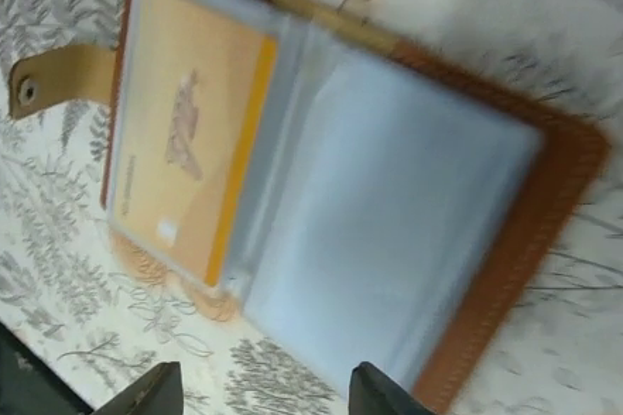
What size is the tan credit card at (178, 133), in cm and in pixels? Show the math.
Physical size ≈ 8.5 cm
Opposite edges: (150, 249), (209, 9)
Size in the image = √((209 − 150)² + (249 − 9)²) = 247 px
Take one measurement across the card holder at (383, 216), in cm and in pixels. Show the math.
Physical size ≈ 9.7 cm
Opposite edges: (251, 320), (381, 31)
Size in the image = √((381 − 251)² + (320 − 31)²) = 317 px
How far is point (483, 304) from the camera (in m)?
0.158
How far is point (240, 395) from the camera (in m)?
0.243
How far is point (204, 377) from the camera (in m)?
0.254
